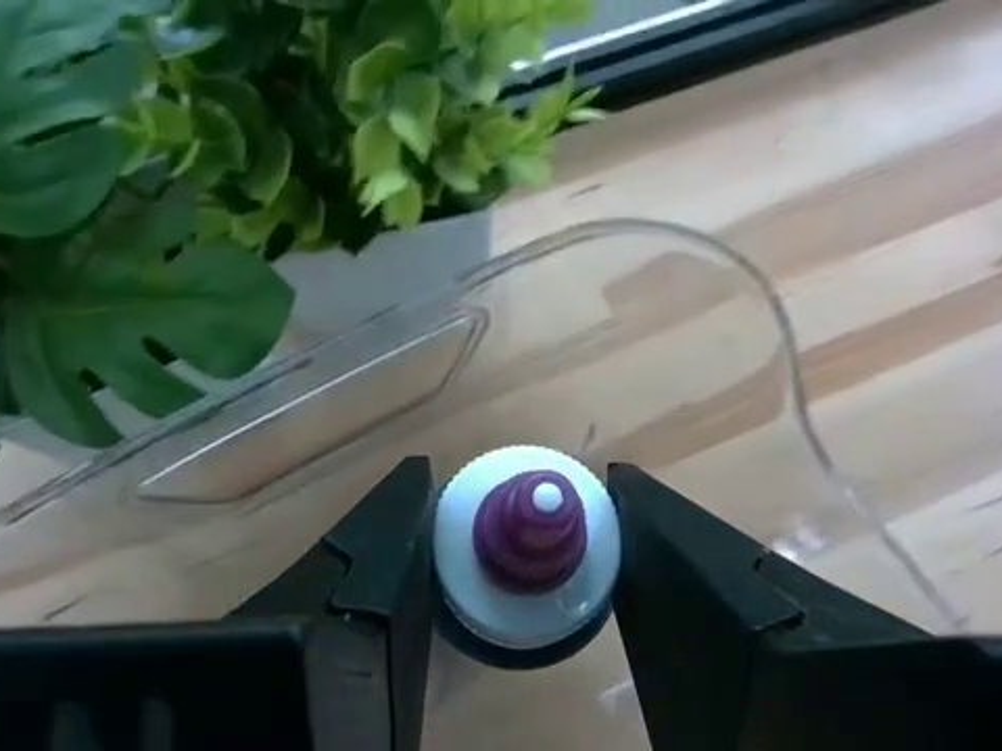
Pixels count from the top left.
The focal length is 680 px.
Locate a purple pointed cap with one point.
Answer:
[527, 547]
